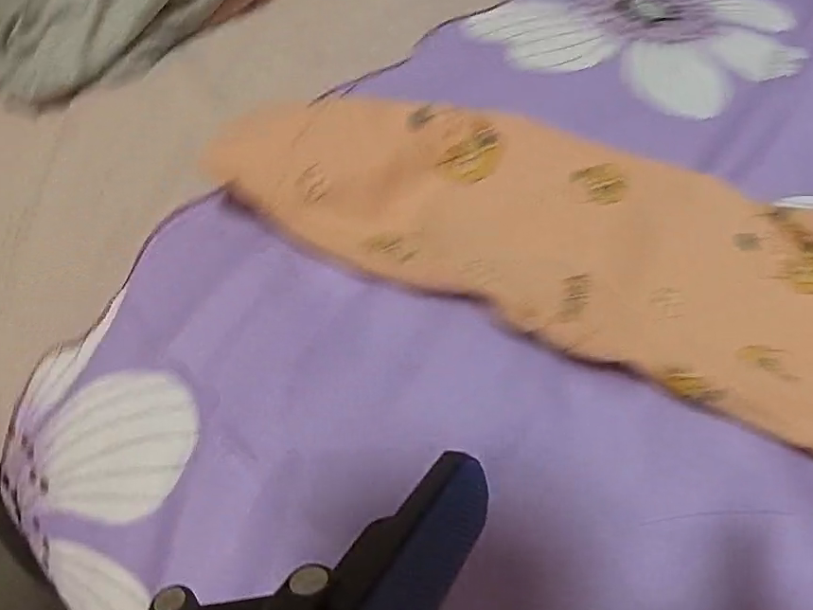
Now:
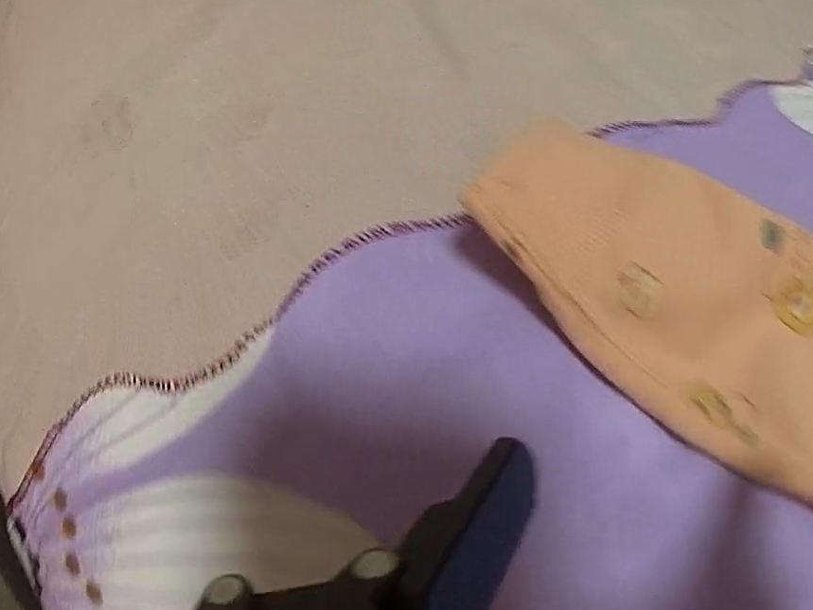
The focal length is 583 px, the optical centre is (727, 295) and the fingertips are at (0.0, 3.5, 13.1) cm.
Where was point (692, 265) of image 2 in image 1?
[353, 158]
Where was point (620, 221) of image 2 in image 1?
[297, 147]
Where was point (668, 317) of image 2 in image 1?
[338, 197]
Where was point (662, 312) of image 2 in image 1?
[333, 195]
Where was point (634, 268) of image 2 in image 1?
[305, 173]
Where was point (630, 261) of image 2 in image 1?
[303, 170]
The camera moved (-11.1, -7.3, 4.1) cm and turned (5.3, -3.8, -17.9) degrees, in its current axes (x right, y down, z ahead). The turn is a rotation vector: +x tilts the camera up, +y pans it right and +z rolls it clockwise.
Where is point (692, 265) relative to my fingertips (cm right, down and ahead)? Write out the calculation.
Match in image 1: (353, 158)
Lens distortion: too large to triangulate
Depth ≈ 17.9 cm
Right of the camera = (x - centre x) · depth / focal length = (692 - 727) · 17.9 / 583 = -1.1 cm
Down from the camera = (y - centre y) · depth / focal length = (265 - 295) · 17.9 / 583 = -0.9 cm
Offset = (right, down, depth) - fingertips = (-1.1, -0.9, 17.9) - (0.0, 3.5, 13.1) = (-1.1, -4.4, 4.8) cm
Would the fingertips close on that exact spot? no
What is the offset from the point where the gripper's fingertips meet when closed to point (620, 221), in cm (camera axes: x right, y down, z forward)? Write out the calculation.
Match in image 1: (297, 147)
Lens distortion: too large to triangulate
Depth ≈ 16.6 cm
Right of the camera = (x - centre x) · depth / focal length = (620 - 727) · 16.6 / 583 = -3.0 cm
Down from the camera = (y - centre y) · depth / focal length = (221 - 295) · 16.6 / 583 = -2.1 cm
Offset = (right, down, depth) - fingertips = (-3.0, -2.1, 16.6) - (0.0, 3.5, 13.1) = (-3.0, -5.6, 3.5) cm
Would the fingertips close on that exact spot? no
